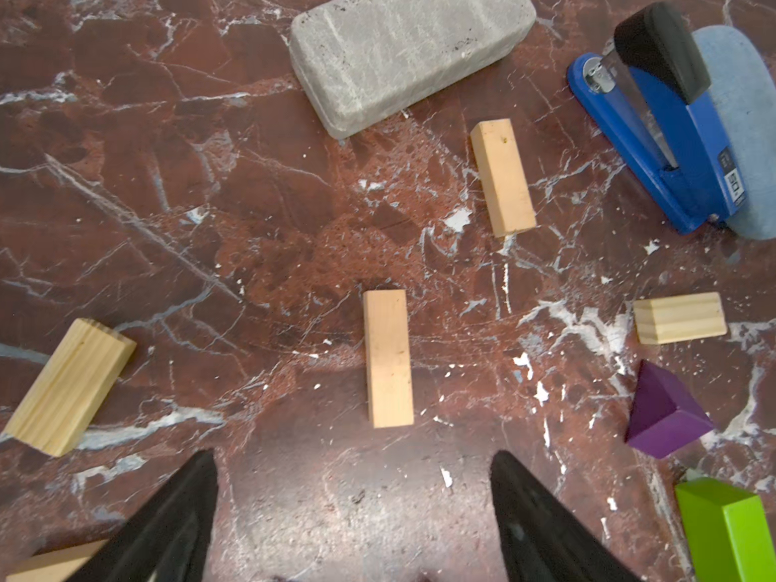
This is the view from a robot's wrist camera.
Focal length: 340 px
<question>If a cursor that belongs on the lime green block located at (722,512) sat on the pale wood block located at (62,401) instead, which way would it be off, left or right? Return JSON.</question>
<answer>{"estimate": "left"}</answer>
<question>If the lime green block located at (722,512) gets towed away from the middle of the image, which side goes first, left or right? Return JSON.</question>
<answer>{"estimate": "right"}</answer>
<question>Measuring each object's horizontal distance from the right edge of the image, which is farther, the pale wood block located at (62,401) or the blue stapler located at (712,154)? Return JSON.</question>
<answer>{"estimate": "the pale wood block"}</answer>
